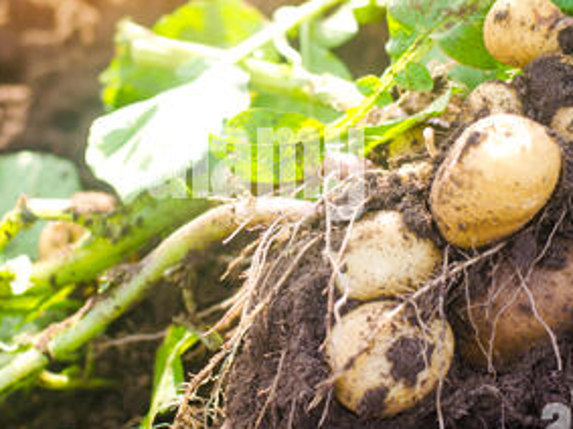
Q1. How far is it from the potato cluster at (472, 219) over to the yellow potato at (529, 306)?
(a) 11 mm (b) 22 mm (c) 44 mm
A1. c

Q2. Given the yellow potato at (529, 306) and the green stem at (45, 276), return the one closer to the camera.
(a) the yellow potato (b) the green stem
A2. a

